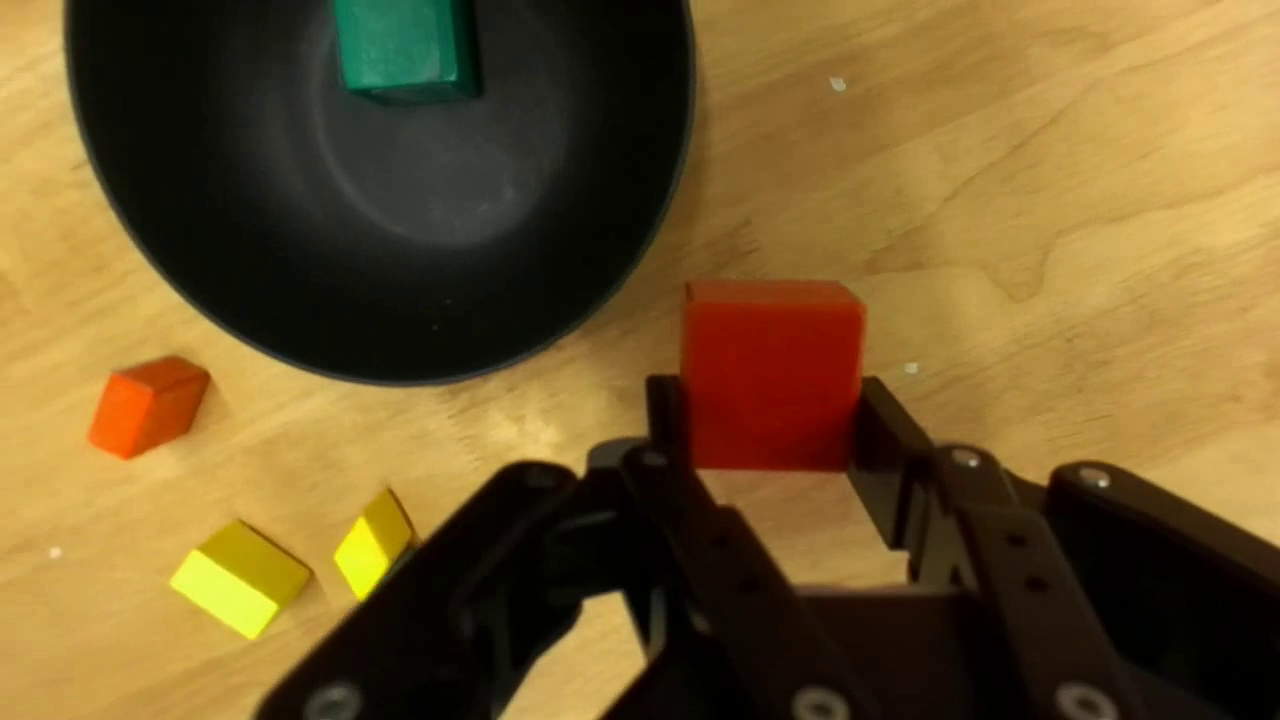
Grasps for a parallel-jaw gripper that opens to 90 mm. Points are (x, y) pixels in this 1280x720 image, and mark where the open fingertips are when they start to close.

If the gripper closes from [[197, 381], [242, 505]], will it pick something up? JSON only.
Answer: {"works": false, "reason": "finger_hits_object"}

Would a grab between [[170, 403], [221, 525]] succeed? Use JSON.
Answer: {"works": false, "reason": "finger_hits_object"}

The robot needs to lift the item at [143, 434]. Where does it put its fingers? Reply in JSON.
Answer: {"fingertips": [[160, 469], [173, 326]]}

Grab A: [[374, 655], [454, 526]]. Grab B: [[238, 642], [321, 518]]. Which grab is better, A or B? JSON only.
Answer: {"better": "B", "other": "misses"}

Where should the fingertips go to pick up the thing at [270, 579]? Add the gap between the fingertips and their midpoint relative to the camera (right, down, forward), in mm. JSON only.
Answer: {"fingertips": [[173, 505], [342, 622]], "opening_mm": 80, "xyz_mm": [-151, 79, 289]}

